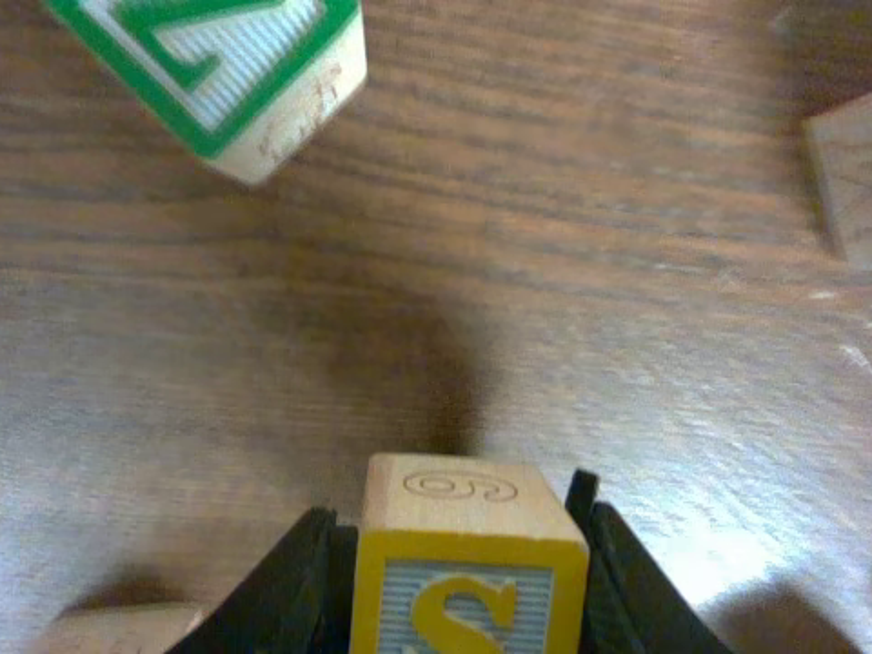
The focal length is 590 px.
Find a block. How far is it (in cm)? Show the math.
Location: (473, 551)
Edge pixels: (359, 552), (587, 564)
Apparent size = √((587 − 359)² + (564 − 552)²) = 228 px
True size ≈ 2.8 cm
Depth = focal length × true size ÷ apparent size = 590 × 2.8 ÷ 228 = 7.2 cm
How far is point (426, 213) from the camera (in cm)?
11.4
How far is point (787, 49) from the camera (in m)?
0.11
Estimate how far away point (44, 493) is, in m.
0.12
